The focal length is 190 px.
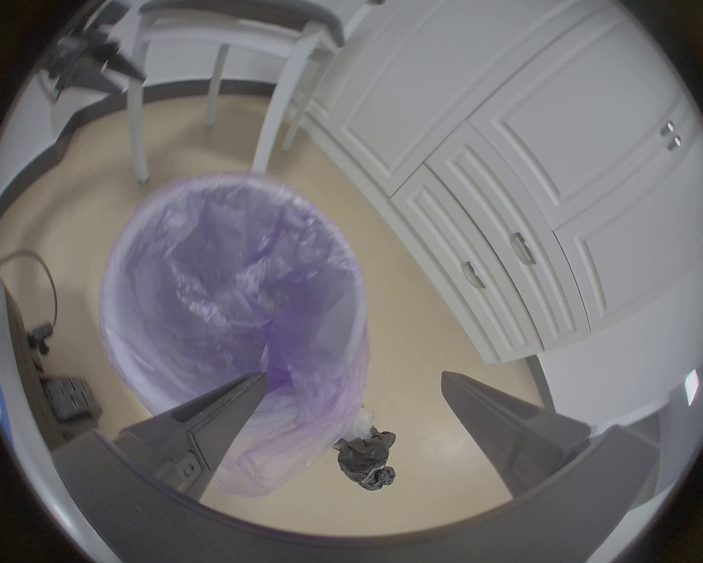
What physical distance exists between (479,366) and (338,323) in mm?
786

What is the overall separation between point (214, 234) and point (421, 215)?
606 mm

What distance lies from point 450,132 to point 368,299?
0.545 m

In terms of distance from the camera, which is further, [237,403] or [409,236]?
[409,236]

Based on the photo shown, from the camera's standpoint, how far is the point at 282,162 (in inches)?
23.04

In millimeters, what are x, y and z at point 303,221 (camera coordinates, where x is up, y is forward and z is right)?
(66, 198, -52)

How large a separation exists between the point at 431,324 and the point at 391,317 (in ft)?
0.582

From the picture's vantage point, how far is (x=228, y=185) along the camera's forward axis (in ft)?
0.537

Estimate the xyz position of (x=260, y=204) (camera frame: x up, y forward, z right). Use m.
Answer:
(0.082, 0.182, -0.096)

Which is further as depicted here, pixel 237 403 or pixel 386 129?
pixel 386 129

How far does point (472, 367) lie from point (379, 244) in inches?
23.42

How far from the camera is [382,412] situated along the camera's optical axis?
381 mm

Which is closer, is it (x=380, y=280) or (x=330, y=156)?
(x=380, y=280)

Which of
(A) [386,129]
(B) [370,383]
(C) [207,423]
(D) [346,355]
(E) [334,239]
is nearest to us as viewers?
(C) [207,423]

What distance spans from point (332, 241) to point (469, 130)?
1.807ft

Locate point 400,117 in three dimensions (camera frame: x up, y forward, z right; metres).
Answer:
(0.533, 0.491, 0.159)

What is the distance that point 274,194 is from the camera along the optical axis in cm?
18.1

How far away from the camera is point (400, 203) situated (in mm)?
641

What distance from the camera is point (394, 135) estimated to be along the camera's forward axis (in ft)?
1.754

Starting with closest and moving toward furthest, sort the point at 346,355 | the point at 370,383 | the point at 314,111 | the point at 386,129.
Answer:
1. the point at 346,355
2. the point at 370,383
3. the point at 386,129
4. the point at 314,111

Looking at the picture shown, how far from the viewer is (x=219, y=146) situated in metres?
0.466

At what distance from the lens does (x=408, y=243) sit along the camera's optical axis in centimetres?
70.1

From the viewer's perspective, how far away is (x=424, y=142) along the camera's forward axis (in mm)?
487
